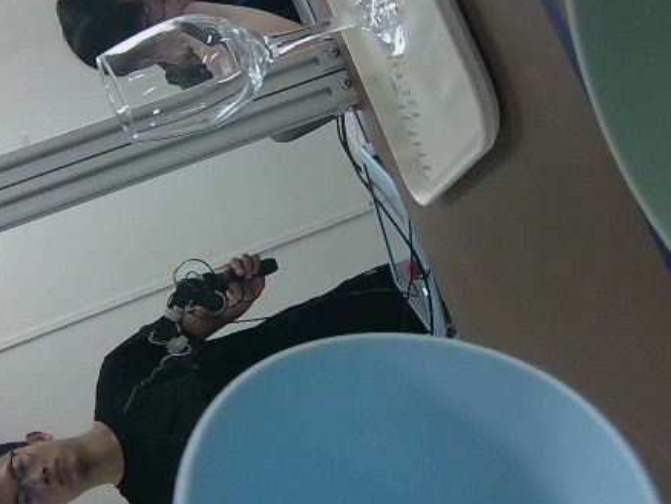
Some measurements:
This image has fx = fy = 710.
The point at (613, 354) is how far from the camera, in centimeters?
36.2 cm
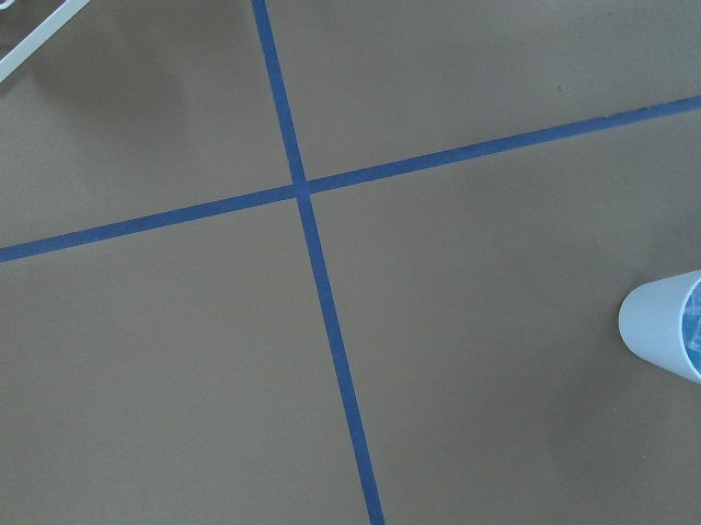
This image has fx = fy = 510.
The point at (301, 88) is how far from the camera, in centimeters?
37.4 cm
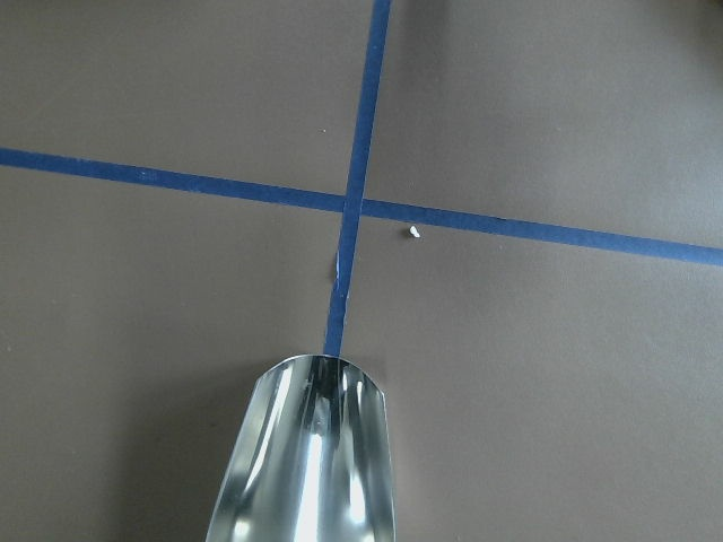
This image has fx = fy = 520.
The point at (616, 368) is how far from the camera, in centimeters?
31.3 cm
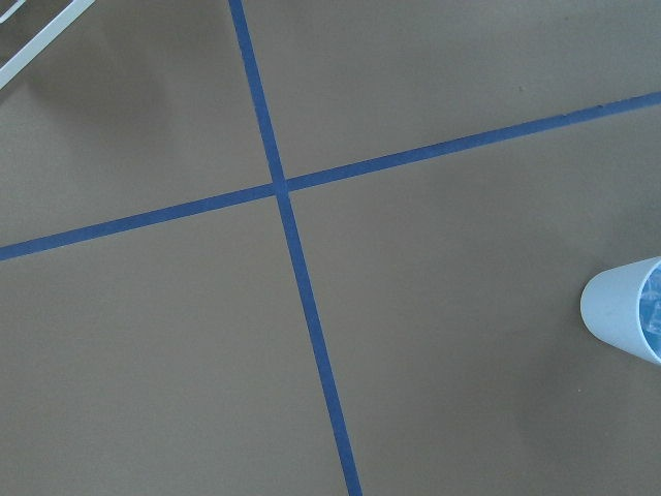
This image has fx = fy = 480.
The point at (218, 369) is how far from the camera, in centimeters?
36.4 cm
